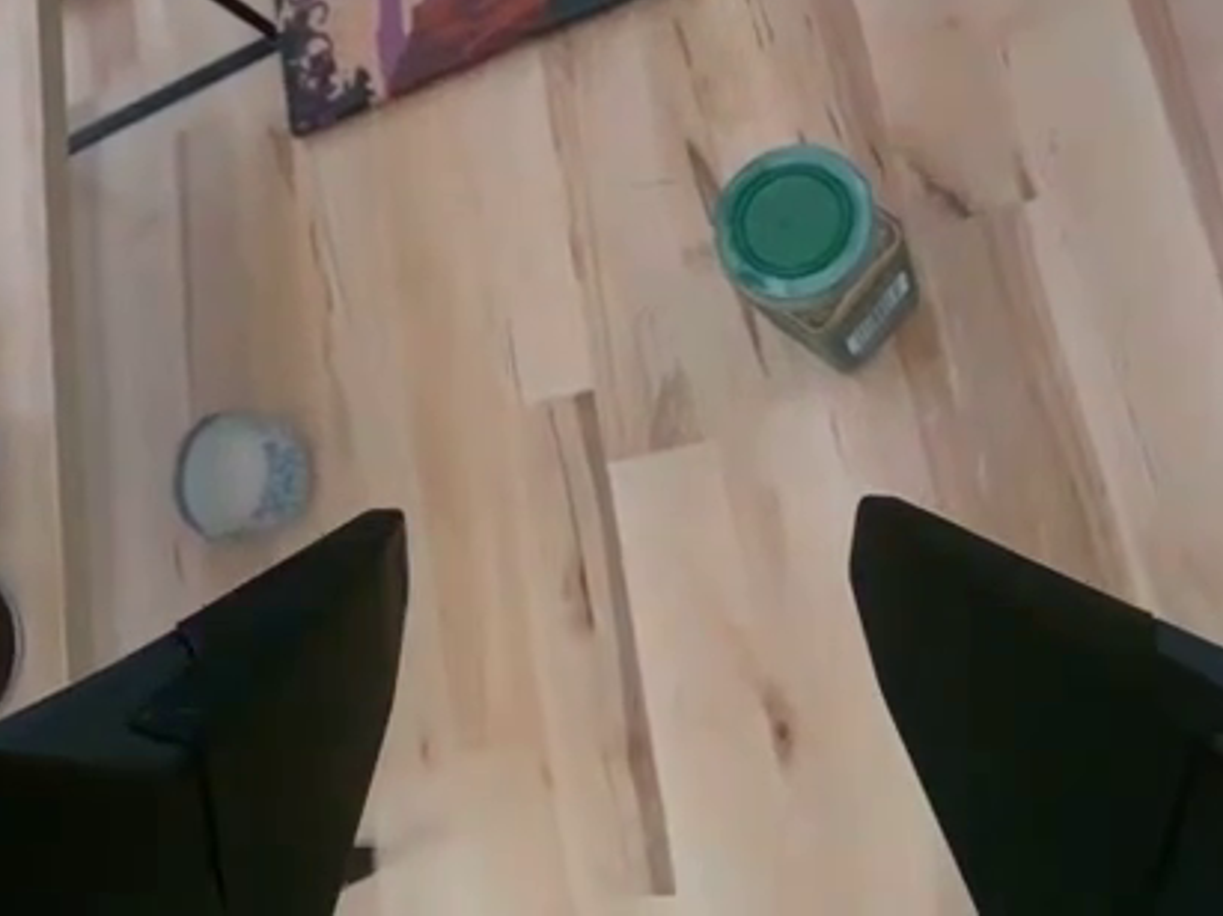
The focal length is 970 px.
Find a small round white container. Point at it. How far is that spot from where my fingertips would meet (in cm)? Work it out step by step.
Where the fingertips would meet: pixel (635, 559), depth: about 11.0 cm
Small round white container: pixel (239, 474), depth: about 43.0 cm
Ahead = object depth - fingertip depth = 43.0 - 11.0 = 32.0 cm
Right of the fingertips: about -14.7 cm
Down from the fingertips: about 1.8 cm
Distance = sqrt(ahead^2 + right^2 + down^2) = sqrt(32.0^2 + (-14.7)^2 + 1.8^2) = 35.3 cm
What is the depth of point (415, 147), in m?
0.456
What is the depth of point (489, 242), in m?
0.432
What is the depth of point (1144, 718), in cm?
6.2
